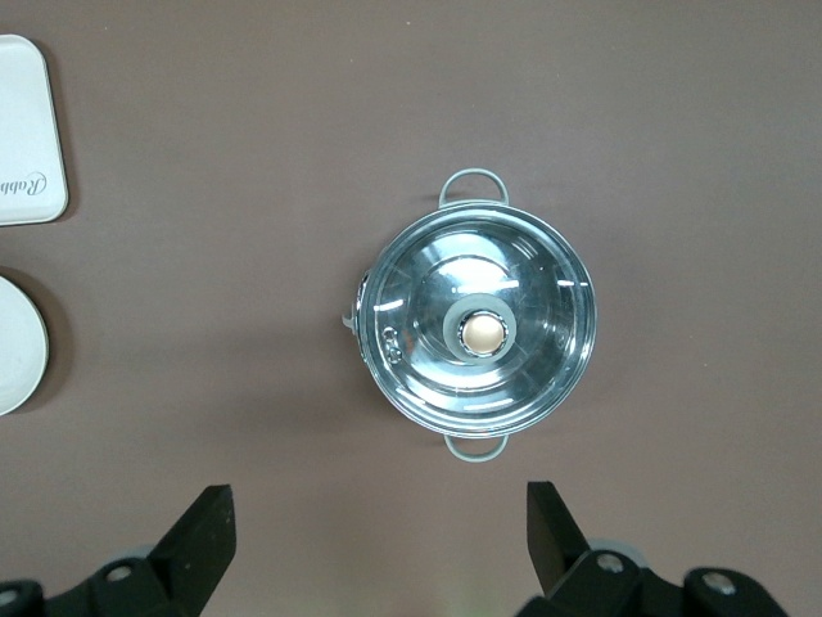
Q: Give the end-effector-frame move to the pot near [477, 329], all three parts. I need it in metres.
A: 0.071 m right; 0.008 m up; 0.295 m forward
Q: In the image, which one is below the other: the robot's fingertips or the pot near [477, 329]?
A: the robot's fingertips
